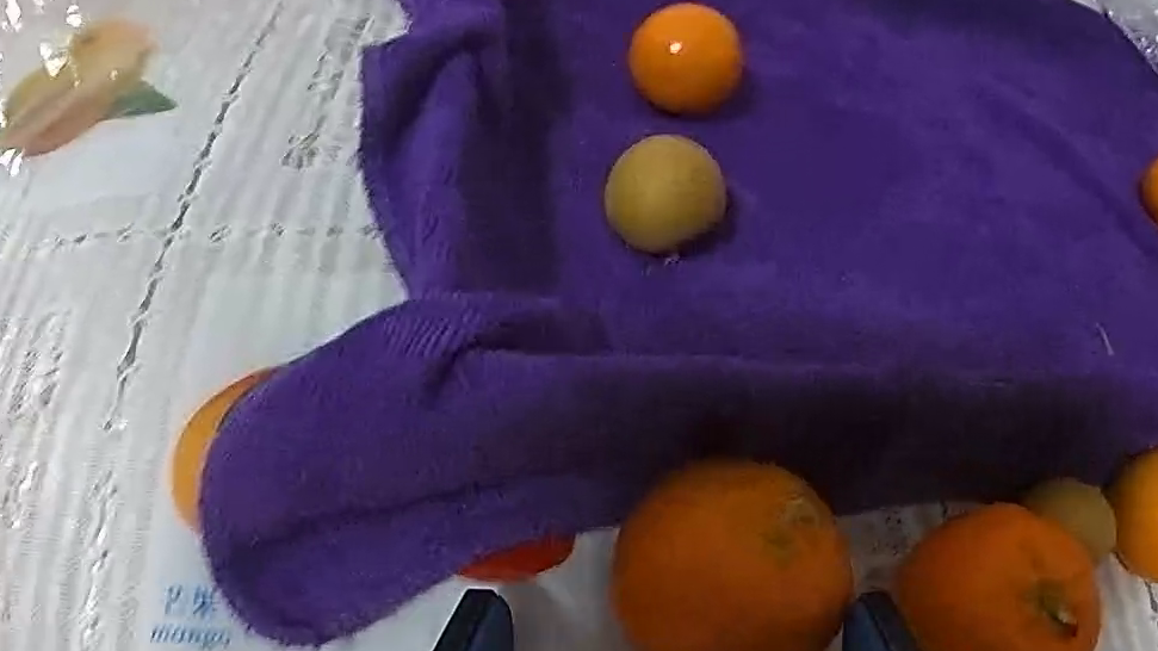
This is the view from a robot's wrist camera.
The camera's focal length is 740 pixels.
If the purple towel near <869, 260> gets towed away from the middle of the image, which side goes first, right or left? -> right
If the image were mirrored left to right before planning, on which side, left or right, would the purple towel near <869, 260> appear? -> left
